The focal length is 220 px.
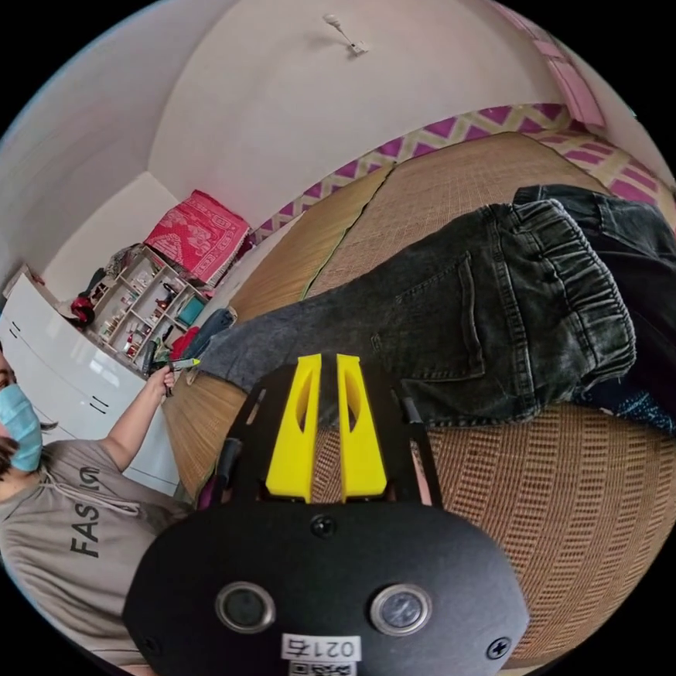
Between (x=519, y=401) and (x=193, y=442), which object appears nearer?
(x=519, y=401)

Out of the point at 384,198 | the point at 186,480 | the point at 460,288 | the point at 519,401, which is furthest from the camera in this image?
the point at 384,198

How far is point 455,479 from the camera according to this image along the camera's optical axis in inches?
10.87

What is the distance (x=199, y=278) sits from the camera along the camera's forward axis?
3.071 meters

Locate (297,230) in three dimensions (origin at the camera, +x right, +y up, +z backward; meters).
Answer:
(-0.399, 1.087, -2.093)

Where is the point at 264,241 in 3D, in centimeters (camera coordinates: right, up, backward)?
(-112.4, 152.7, -321.2)

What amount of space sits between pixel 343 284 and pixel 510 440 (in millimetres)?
726

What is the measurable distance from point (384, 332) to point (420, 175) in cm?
134.0

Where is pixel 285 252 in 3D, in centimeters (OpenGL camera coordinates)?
(-42.7, 71.7, -175.4)

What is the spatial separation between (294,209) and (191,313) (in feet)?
7.830

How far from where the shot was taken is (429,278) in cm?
47.8

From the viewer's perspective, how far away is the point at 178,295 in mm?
3218

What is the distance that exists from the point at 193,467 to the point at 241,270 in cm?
270.2

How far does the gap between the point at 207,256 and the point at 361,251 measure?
3223mm

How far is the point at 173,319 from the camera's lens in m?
3.199

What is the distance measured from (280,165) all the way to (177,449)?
3.141 meters

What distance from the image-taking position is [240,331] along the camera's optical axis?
3.495 feet

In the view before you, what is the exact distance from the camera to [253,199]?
2.905m

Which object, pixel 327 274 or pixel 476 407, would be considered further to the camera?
pixel 327 274

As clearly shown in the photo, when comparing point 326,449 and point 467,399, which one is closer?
point 467,399

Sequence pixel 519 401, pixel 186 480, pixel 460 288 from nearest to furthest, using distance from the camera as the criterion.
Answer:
1. pixel 519 401
2. pixel 460 288
3. pixel 186 480

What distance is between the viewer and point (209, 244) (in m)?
3.092

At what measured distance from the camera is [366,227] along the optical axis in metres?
1.097
